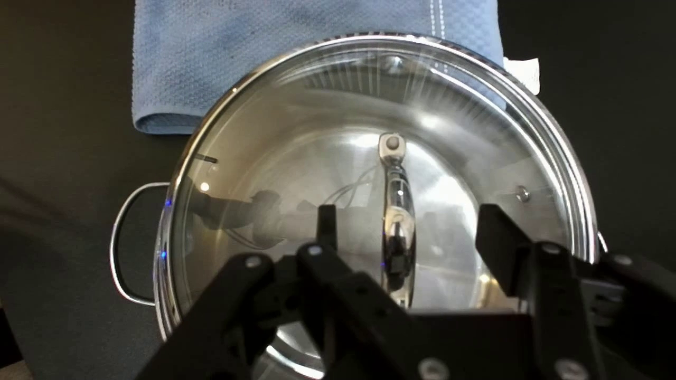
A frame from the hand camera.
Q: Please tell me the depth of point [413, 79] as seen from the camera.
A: 212 mm
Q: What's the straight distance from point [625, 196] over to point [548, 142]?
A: 232 mm
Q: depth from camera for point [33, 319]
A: 315 mm
